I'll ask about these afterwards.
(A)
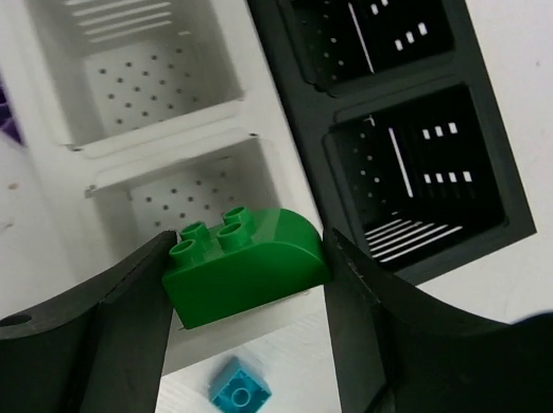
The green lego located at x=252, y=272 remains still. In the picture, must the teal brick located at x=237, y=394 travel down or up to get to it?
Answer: up
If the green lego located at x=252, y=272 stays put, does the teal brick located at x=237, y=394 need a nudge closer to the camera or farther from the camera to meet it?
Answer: closer
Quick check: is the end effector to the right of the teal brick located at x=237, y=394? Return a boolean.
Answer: true
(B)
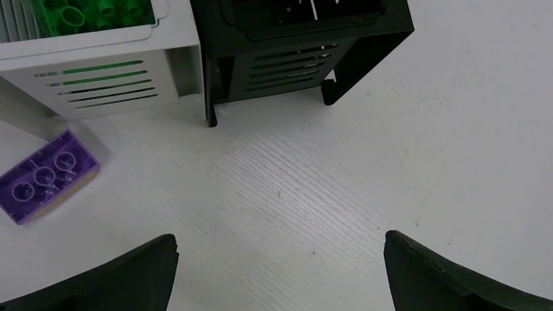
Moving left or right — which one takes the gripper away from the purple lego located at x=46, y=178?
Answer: right
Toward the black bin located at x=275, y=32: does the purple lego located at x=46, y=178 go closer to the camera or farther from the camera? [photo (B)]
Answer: closer
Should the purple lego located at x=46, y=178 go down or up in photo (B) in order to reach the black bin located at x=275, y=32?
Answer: up
